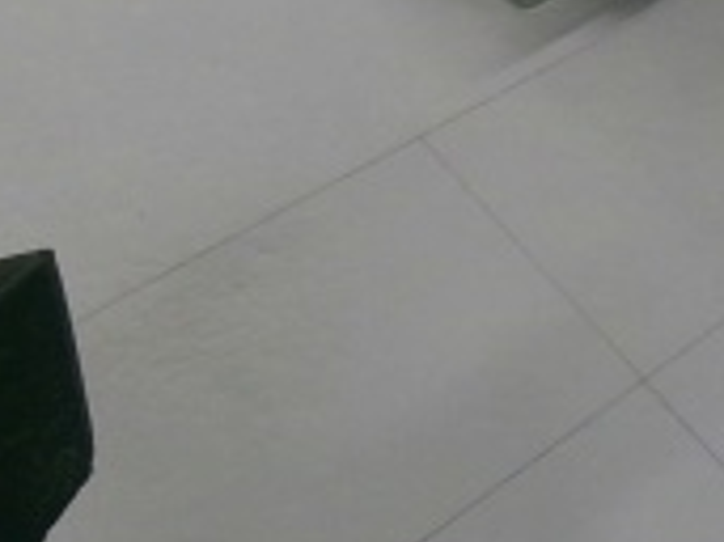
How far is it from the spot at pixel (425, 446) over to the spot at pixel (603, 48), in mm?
About 139 millimetres.
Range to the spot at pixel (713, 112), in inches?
About 10.3 inches.
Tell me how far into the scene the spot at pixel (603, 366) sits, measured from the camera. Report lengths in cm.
About 21.9 centimetres.
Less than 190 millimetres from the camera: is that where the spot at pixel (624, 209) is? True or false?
False.
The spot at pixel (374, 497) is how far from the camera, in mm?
About 203 millimetres.
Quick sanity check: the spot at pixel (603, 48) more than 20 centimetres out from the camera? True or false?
True.
